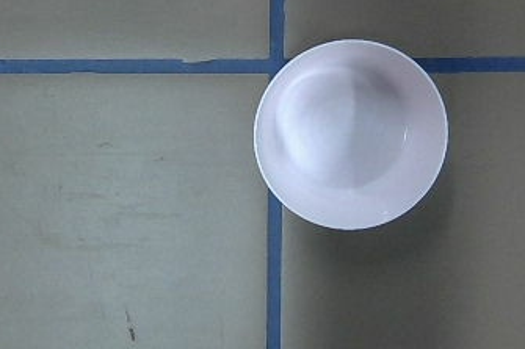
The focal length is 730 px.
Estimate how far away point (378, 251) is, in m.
0.509
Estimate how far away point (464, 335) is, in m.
0.515
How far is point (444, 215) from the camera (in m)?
0.501
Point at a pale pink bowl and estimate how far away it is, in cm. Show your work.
Pixel: (351, 135)
Endpoints: (282, 203), (419, 66)
Span in the image = sqrt((419 - 282)^2 + (203 - 66)^2) = 194 px
True span ≈ 11.9 cm
Depth = focal length * true span / span in the image = 730 * 11.9 / 194 = 44.8 cm
